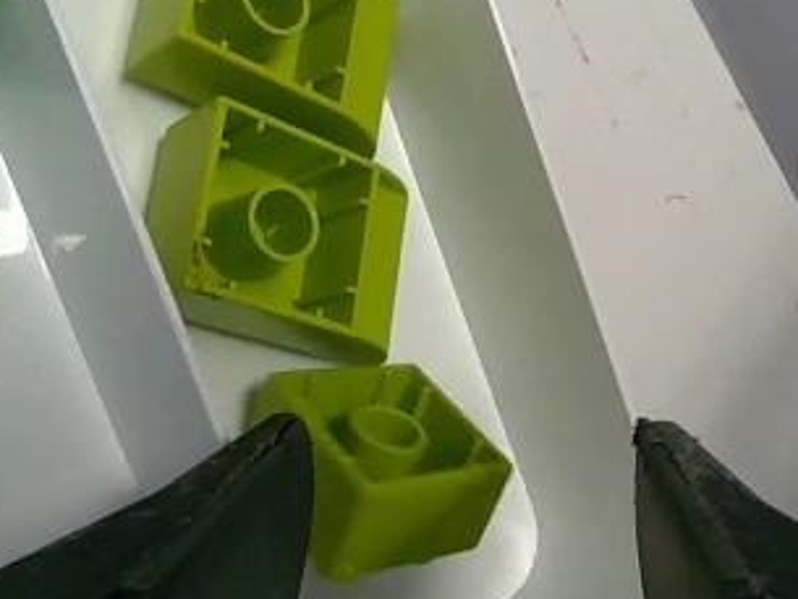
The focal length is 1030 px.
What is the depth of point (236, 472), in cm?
11.7
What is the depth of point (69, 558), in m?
0.092
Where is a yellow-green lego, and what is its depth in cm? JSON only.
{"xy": [273, 223], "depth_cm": 17.3}
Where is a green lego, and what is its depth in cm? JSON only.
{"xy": [260, 14], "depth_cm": 17.8}
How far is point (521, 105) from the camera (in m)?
0.191
